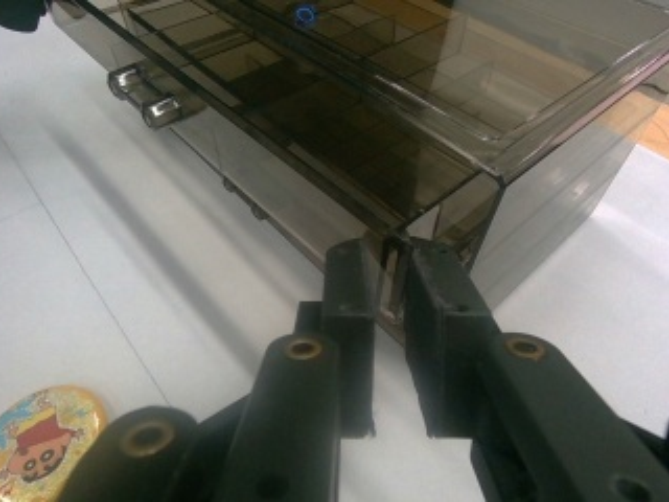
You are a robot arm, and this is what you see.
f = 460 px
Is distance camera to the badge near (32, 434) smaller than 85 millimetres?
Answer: nope
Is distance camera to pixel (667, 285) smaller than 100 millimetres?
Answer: nope
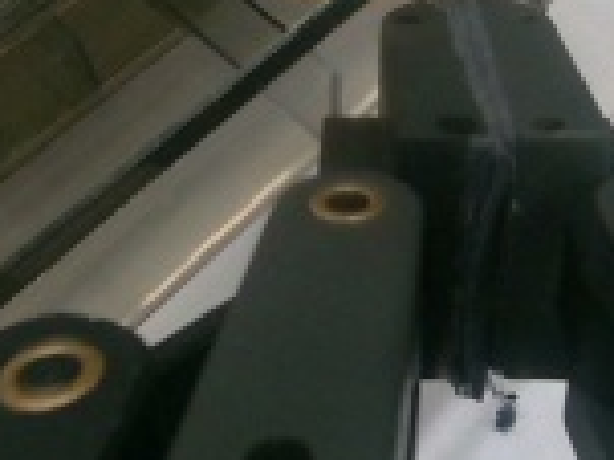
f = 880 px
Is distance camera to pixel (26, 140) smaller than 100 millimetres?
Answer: nope
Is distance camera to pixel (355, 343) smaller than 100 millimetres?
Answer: yep
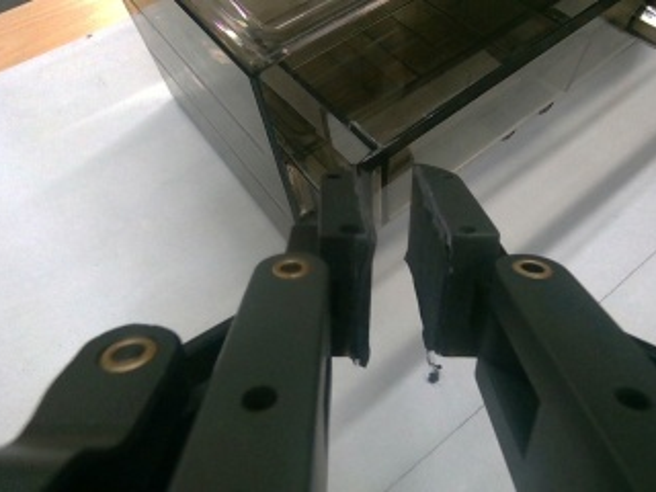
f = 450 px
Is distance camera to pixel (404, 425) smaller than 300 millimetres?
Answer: yep
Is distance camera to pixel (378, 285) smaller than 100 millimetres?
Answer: nope
